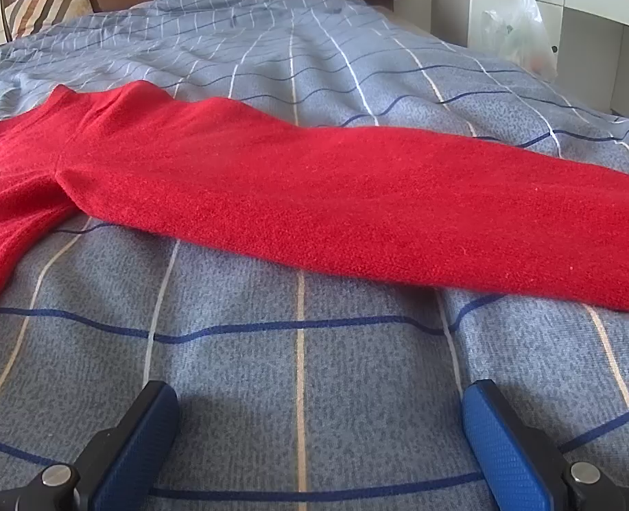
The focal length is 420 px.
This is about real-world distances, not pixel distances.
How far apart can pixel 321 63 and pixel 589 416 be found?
334mm

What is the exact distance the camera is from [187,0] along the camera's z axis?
1.148 m

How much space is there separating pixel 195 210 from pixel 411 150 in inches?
3.96

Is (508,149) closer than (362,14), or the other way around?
(508,149)

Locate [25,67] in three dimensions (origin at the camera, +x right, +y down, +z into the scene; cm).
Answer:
(-72.2, -47.9, 79.7)

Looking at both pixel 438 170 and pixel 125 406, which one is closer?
pixel 125 406

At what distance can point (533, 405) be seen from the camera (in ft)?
0.298

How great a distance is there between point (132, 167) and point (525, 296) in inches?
6.83

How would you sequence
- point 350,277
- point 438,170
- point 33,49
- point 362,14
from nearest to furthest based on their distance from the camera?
1. point 350,277
2. point 438,170
3. point 362,14
4. point 33,49

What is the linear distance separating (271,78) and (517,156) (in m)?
0.213

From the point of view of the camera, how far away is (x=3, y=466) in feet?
0.244

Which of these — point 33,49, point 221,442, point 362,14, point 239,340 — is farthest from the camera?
point 33,49

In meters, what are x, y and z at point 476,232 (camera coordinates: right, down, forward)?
(0.052, -0.008, 0.129)

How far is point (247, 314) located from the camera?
118mm

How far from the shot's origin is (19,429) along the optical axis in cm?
8.4

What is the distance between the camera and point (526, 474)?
0.210ft

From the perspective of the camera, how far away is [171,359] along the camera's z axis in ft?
0.356

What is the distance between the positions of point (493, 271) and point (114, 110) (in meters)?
0.260

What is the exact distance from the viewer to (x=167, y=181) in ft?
0.546

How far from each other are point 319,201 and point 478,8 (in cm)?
150.9

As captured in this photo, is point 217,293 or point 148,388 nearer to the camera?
point 148,388

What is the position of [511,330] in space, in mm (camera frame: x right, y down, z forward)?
(55, 21, 108)

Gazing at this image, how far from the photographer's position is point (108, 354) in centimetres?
10.6
